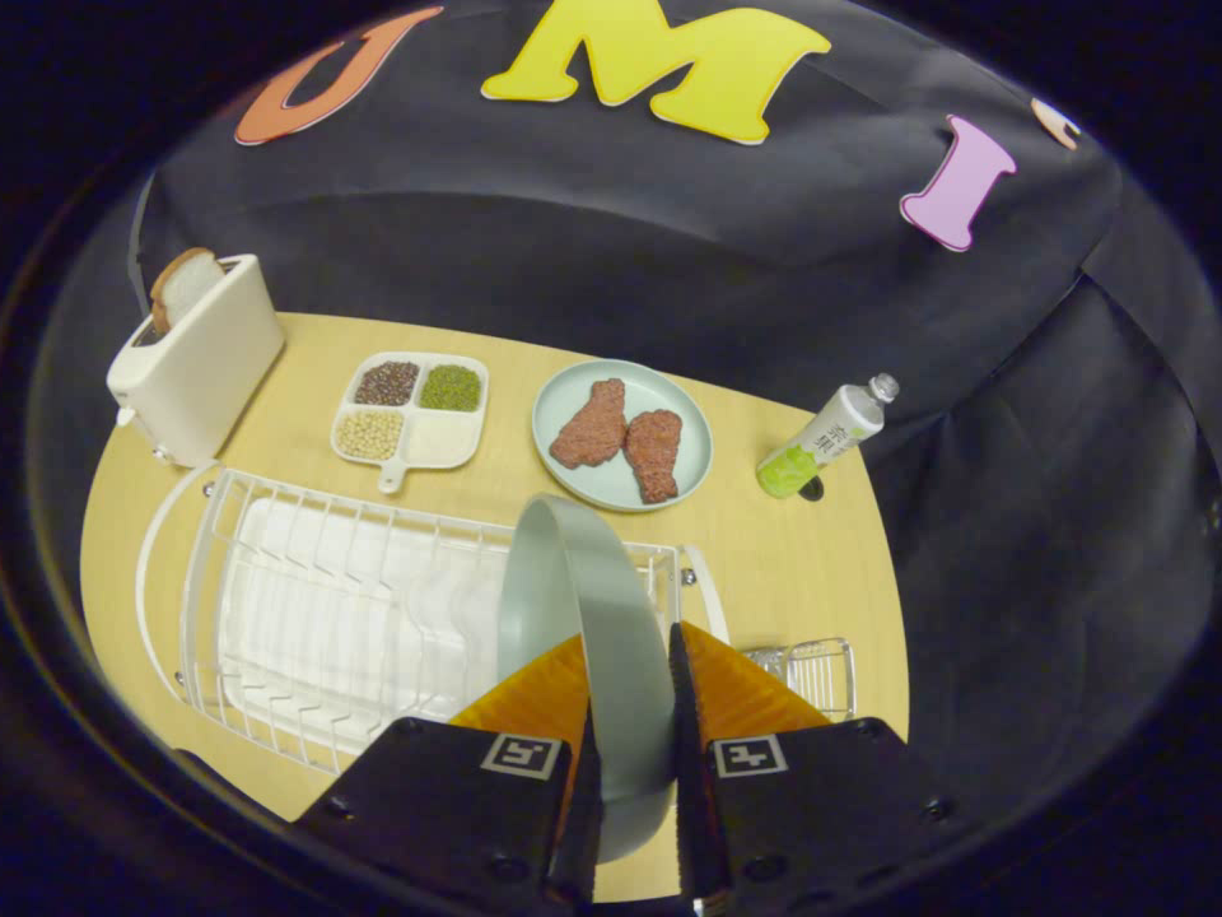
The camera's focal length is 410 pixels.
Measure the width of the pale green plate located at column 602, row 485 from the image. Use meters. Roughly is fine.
0.21 meters
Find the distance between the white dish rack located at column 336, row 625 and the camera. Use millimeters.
250 millimeters
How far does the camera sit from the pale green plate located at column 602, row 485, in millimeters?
433 millimeters
